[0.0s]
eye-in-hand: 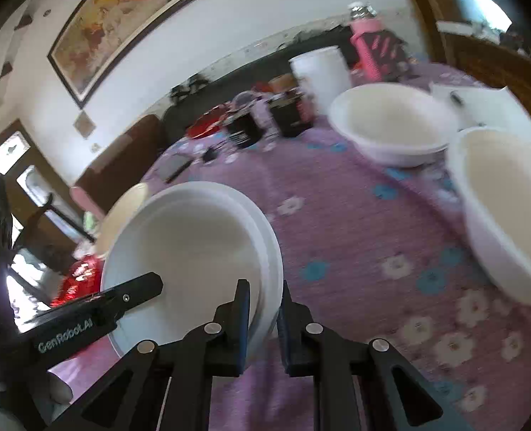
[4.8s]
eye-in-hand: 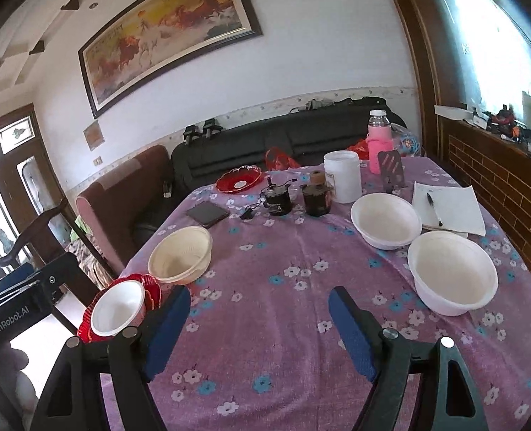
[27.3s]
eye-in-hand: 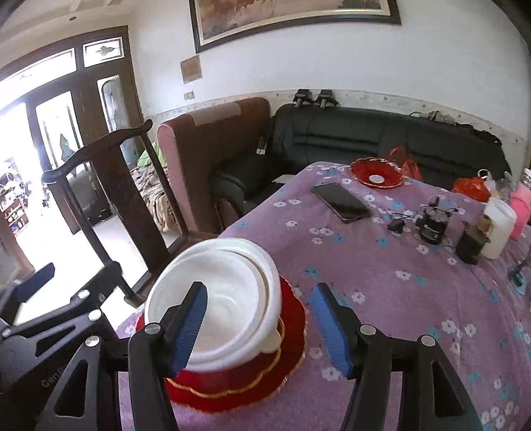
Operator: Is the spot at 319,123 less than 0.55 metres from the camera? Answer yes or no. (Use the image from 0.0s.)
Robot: yes
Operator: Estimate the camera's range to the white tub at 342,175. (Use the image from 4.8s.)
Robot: 0.456 metres
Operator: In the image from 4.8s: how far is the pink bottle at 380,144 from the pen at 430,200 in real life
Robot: 0.210 metres
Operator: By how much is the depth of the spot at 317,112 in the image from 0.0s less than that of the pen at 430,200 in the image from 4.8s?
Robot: 0.067 metres
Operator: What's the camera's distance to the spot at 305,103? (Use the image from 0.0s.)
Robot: 0.292 metres
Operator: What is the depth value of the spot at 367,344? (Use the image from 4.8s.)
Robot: 0.068 metres
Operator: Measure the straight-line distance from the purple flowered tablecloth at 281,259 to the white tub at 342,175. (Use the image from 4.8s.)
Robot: 0.233 metres
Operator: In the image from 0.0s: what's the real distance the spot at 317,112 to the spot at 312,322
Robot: 0.325 metres
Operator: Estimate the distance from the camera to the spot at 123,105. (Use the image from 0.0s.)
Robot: 1.561 metres
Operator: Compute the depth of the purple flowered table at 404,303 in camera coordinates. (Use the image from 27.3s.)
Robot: 0.248 metres
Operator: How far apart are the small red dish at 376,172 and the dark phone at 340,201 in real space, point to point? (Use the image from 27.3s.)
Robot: 0.214 metres
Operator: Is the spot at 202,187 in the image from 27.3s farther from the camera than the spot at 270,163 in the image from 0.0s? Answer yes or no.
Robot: yes
